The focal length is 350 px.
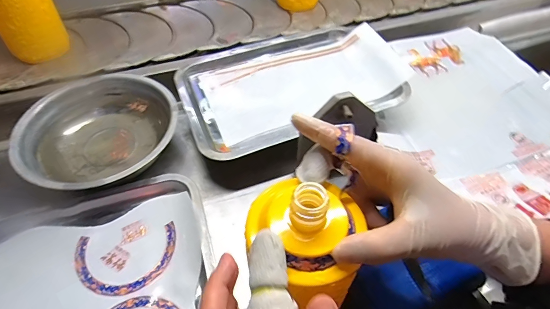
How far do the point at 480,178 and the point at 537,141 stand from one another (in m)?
0.145

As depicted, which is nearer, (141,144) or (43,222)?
(43,222)

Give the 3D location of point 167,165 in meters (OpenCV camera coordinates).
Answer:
(-0.153, 0.015, 0.493)

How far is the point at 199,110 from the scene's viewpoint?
0.484 meters

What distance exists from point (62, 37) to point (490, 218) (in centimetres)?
66.5

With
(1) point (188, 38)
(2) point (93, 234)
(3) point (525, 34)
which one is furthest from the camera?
(3) point (525, 34)

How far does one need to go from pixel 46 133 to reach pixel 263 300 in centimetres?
41.2

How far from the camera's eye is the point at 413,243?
0.742ft

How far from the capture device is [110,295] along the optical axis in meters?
0.373

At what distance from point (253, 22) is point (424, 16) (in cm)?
34.4

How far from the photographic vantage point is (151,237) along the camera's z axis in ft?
1.355

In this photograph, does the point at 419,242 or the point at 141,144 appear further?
the point at 141,144

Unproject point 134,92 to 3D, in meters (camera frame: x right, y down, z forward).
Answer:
(-0.212, -0.093, 0.521)

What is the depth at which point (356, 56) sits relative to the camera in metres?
0.524

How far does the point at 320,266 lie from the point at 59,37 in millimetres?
590

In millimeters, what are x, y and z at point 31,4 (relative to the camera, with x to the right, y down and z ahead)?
(-363, -223, 517)

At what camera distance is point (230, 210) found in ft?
1.439

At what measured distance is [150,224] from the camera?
0.423 metres

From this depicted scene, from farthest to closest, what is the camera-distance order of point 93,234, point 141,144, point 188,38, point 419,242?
point 188,38 → point 141,144 → point 93,234 → point 419,242

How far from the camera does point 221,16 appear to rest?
0.686 meters

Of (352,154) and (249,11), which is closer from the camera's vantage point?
(352,154)

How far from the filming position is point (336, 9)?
2.314 ft

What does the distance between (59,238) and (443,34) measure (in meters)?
0.720
